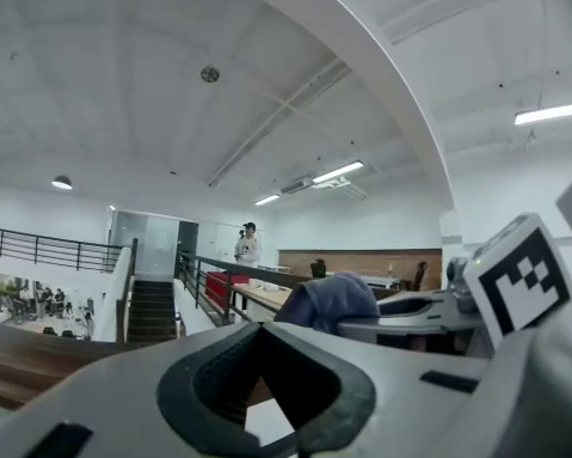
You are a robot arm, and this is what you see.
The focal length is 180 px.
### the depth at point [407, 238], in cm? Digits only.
380.5

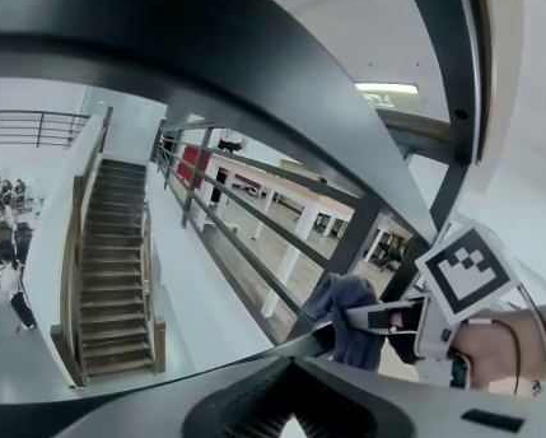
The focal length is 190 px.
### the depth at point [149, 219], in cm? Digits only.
351.8

